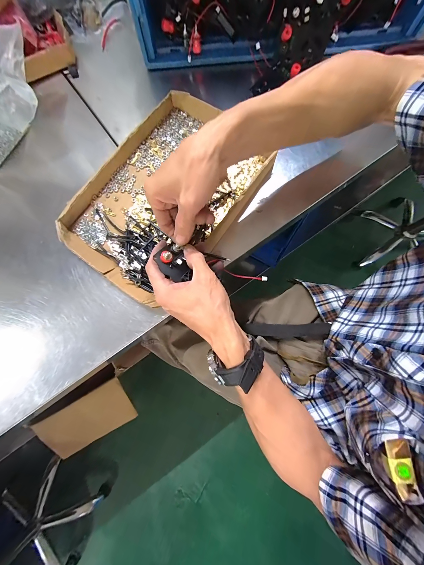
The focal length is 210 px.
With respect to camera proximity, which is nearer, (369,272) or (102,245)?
(102,245)

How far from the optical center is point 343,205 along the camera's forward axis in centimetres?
103.6

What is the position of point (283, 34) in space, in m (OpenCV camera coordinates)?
(0.130, -0.447, 0.383)

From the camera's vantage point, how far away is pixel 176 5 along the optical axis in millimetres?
386

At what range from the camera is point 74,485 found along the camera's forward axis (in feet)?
3.014

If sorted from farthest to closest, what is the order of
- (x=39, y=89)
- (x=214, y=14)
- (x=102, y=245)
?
(x=39, y=89) > (x=214, y=14) > (x=102, y=245)

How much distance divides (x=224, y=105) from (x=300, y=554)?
1.759m

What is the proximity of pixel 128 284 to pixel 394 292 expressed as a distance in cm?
38.5

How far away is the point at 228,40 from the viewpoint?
1.323 feet

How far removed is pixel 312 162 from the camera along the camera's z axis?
379 millimetres

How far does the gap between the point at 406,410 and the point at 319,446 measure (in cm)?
12.0

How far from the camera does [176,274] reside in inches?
11.22

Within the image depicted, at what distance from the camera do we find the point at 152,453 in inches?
40.42

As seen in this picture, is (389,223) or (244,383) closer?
(244,383)

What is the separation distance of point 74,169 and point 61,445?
2.741ft

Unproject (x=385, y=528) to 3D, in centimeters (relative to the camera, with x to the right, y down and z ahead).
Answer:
(15.7, 22.1, 19.5)

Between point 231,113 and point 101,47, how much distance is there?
0.479m

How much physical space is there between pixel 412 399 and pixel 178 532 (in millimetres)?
1260

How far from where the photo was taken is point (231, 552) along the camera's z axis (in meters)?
0.978

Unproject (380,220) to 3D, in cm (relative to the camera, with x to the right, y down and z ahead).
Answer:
(85.4, -31.6, 108.5)

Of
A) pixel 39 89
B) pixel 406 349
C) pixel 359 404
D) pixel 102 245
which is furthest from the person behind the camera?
pixel 39 89

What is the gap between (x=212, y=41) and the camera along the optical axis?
0.408 meters
